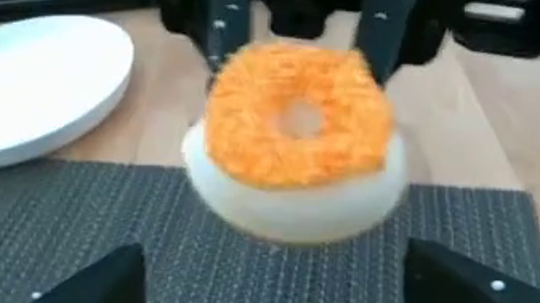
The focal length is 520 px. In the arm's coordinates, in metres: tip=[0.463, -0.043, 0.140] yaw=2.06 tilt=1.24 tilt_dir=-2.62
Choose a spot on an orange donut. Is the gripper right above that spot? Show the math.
Orange donut: at (284, 79)
Going straight down, the gripper lands at: (270, 255)
Offset right in the image ≈ 0.006 m
Offset up in the image ≈ 0.028 m
Image right, in the arm's axes = (cos(yaw), sin(yaw)) = (cos(2.06), sin(2.06)) = (-0.470, 0.883)
Image up, in the arm's axes = (-sin(yaw), cos(yaw)) = (-0.883, -0.470)
Move = offset right × image right + offset up × image up = 0.006 × (-0.470, 0.883) + 0.028 × (-0.883, -0.470) = (-0.028, -0.008) m
New position = tip + move = (0.463, -0.043) + (-0.028, -0.008) = (0.435, -0.051) m
Distance to move = √((-0.028)² + (-0.008)²) = 0.029 m
Lined up (within 0.02 m)? 0.029 ≥ 0.02, so no
